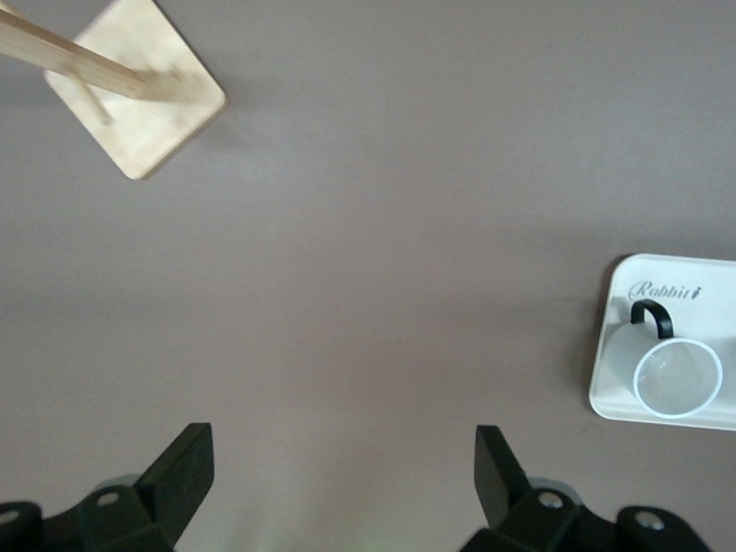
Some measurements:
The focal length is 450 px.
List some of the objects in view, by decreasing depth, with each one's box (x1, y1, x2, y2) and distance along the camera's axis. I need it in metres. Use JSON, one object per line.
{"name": "white mug", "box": [605, 299, 722, 419], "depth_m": 0.562}
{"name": "white rectangular tray", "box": [589, 254, 736, 430], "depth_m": 0.557}
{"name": "wooden mug rack", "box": [0, 0, 227, 179], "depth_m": 0.497}

